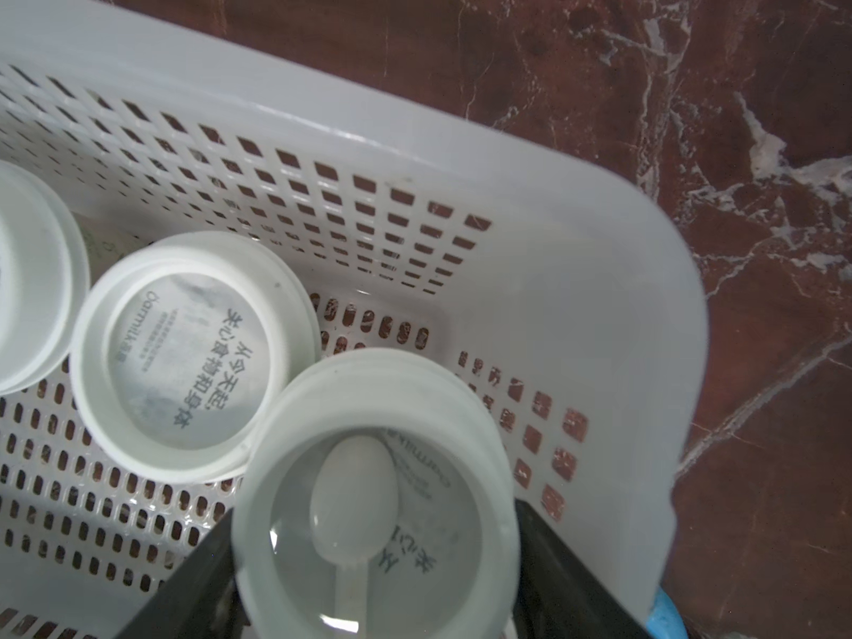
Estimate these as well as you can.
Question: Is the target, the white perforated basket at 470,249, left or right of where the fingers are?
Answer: right

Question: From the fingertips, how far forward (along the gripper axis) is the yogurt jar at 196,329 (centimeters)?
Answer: 3.2 centimeters

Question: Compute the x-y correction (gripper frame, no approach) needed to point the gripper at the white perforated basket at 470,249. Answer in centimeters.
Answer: 2.6 centimeters right, 5.5 centimeters up

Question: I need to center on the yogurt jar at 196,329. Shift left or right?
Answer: left

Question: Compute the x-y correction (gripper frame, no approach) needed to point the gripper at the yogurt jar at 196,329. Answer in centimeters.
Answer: 5.7 centimeters left, 3.6 centimeters up

